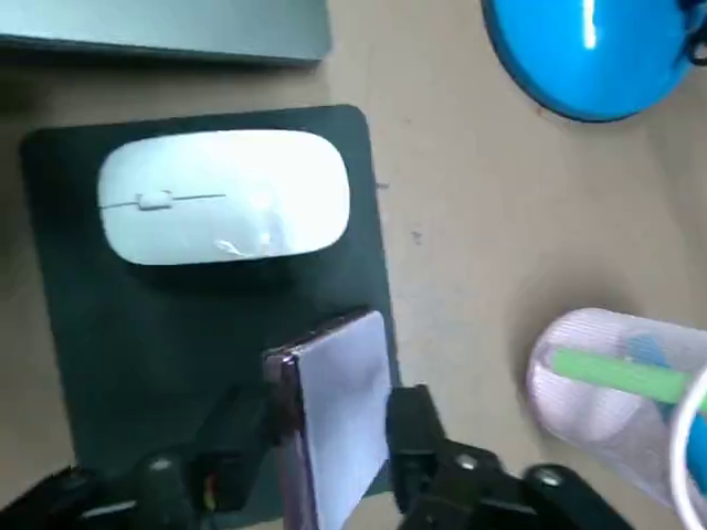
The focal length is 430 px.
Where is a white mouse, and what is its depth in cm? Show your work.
Location: (224, 195)
Opposite edges: (100, 205), (349, 186)
Apparent size = sqrt((349 - 100)**2 + (205 - 186)**2) = 250 px
True size ~ 11.0 cm
Distance from the camera = focal length * true size / apparent size = 430 * 11.0 / 250 = 18.9 cm
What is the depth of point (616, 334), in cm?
20.8
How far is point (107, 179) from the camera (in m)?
0.183
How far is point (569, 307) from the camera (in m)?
0.251
